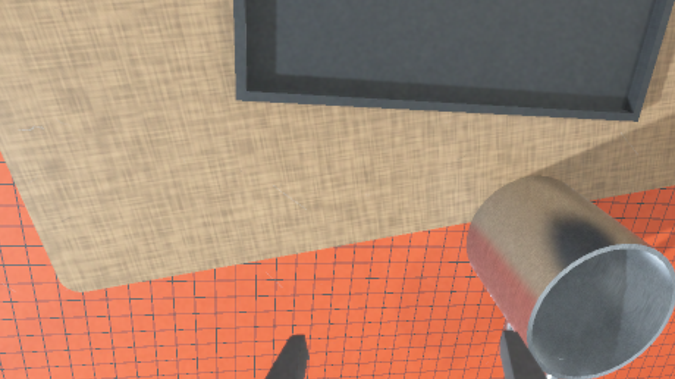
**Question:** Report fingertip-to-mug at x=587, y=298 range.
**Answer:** 25.5 cm

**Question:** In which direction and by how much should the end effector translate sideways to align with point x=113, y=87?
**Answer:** Left: 14.9 cm

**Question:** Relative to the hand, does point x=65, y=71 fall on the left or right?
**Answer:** Left

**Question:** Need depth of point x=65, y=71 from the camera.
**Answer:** 24.5 cm

